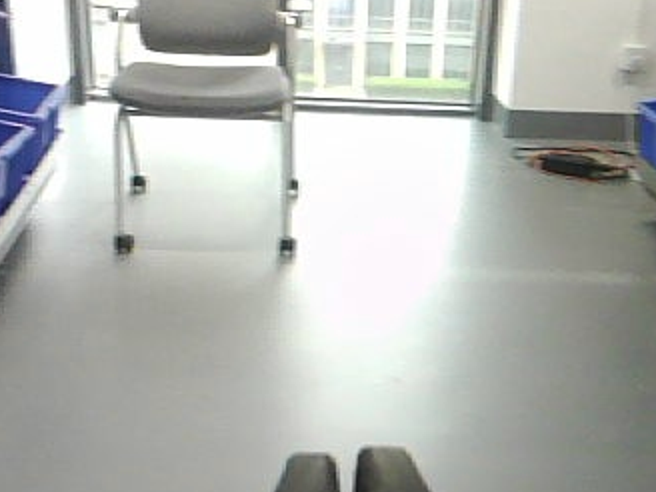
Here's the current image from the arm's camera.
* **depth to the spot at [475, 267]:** 103.4 in
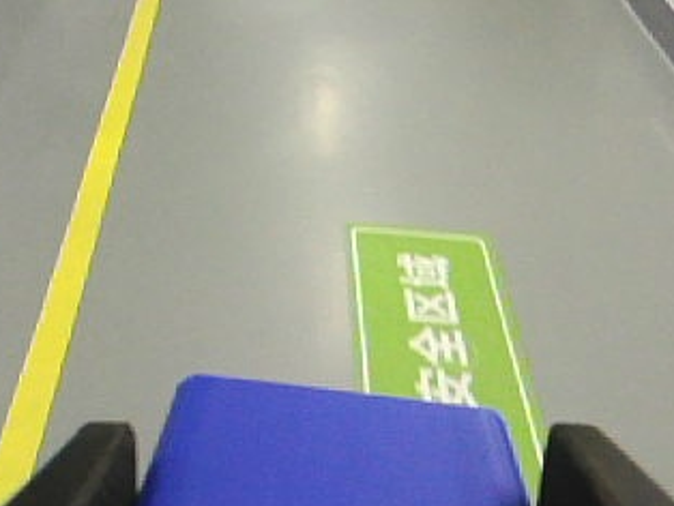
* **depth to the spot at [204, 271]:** 72.3 in
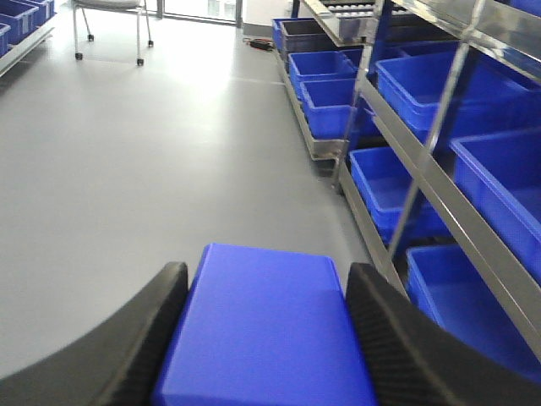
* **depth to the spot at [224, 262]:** 5.3 in
